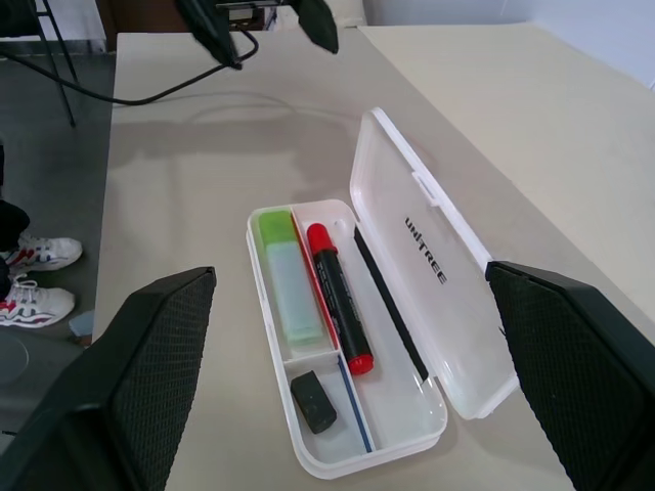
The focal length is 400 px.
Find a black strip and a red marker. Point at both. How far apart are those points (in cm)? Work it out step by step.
Black strip: at (396, 317), depth: about 27.8 cm
Red marker: at (335, 288), depth: about 28.1 cm
Difference across the image: about 4.7 cm
Depth difference = 28.1 - 27.8 = 0.3 cm
Straight-line distance = sqrt(difference across the image^2 + depth difference^2) = sqrt(4.7^2 + 0.3^2) = 4.7 cm
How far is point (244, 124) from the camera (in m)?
0.451
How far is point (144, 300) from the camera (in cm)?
7.4
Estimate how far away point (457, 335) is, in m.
0.220
